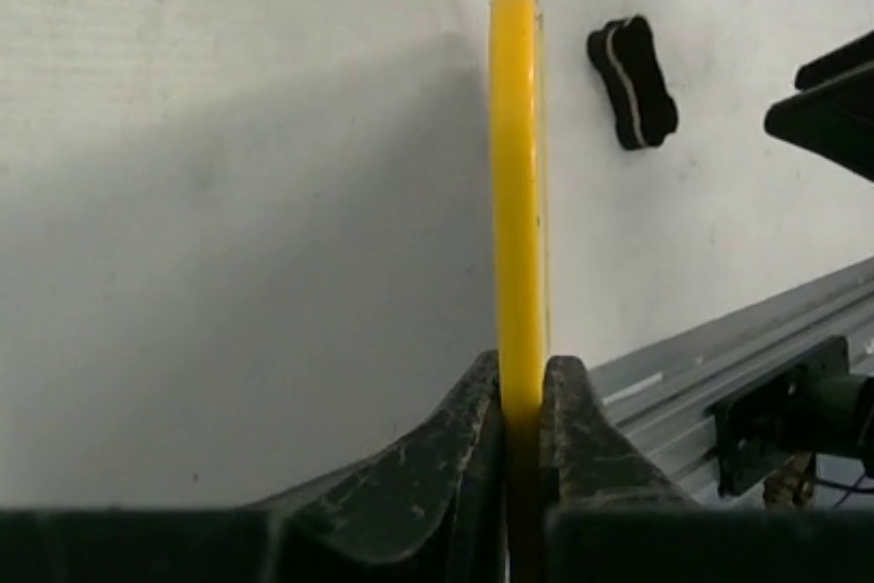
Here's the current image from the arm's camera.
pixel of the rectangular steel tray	no rectangular steel tray in view
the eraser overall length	2.9 inches
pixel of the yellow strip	[517, 163]
